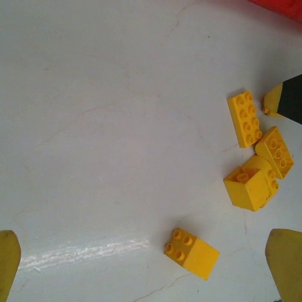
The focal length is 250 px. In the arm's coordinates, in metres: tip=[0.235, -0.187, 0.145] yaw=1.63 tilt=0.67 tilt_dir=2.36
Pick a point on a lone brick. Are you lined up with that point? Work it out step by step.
Lone brick: pixel (191, 251)
Spot straight below the gripper: (62, 191)
Gap right in the image ≈ 0.110 m
Gap up in the image ≈ -0.065 m
Image right, in the arm's axes = (cos(yaw), sin(yaw)) = (cos(1.63), sin(1.63)) = (-0.059, 0.998)
Image up, in the arm's axes = (-sin(yaw), cos(yaw)) = (-0.998, -0.059)
Move = gap right · image right + gap up · image up = 0.110 · (-0.059, 0.998) + (-0.065) · (-0.998, -0.059) = (0.058, 0.114) m
Goal = tip + move = (0.235, -0.187) + (0.058, 0.114) = (0.293, -0.073) m
Distance to move = √(0.058² + 0.114²) = 0.128 m
Lined up (within 0.02 m)? 0.128 ≥ 0.02, so no
